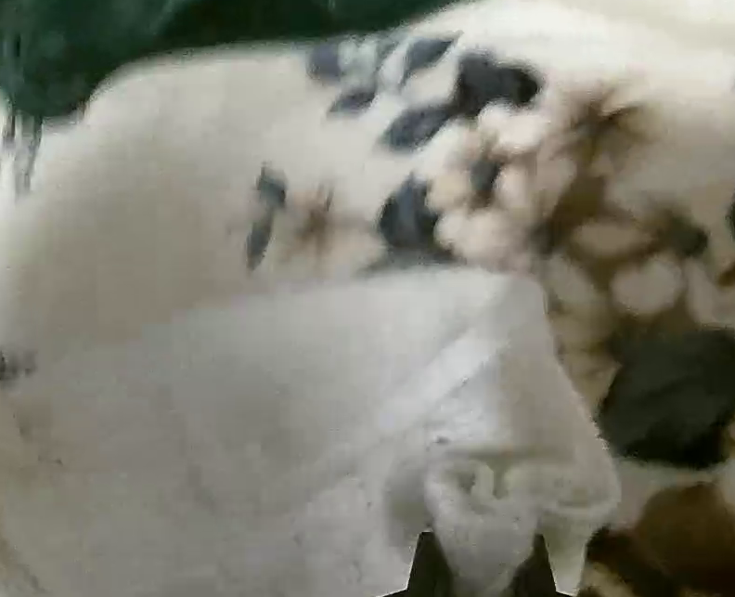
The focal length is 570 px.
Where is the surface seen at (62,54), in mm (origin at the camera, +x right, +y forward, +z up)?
(-188, 287, 152)

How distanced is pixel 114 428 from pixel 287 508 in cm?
9.0

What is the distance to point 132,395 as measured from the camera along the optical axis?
0.212m

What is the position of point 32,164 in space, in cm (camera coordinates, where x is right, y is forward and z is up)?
(-21.1, 30.5, 9.1)

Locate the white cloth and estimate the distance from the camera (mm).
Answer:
(187, 444), 190 mm

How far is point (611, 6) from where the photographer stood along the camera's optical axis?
18.6 centimetres

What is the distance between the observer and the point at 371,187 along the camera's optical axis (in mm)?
201

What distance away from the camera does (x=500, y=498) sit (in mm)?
118

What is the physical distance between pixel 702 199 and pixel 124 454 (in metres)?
0.223

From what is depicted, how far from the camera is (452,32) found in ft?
0.679

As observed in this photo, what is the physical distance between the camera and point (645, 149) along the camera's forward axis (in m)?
0.164

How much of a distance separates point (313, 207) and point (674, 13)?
0.155 meters

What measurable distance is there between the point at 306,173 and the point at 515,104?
8.0 cm

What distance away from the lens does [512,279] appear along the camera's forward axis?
0.166m

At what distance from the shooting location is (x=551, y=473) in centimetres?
12.5

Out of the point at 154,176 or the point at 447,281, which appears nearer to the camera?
the point at 447,281

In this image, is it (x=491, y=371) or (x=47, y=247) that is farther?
(x=47, y=247)

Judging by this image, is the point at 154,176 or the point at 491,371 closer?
the point at 491,371
